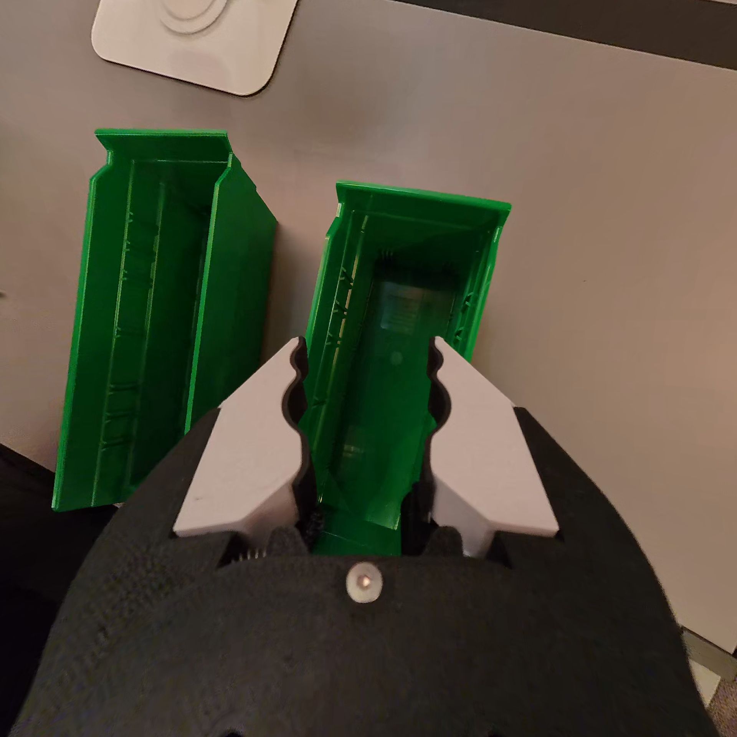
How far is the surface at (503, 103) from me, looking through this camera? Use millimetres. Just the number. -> 273
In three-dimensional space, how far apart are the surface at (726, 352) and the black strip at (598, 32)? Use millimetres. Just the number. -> 284
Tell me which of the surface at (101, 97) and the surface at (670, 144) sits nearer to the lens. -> surface at (670, 144)
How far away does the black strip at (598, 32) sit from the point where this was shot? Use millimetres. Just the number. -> 260
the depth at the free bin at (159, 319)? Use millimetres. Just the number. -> 282
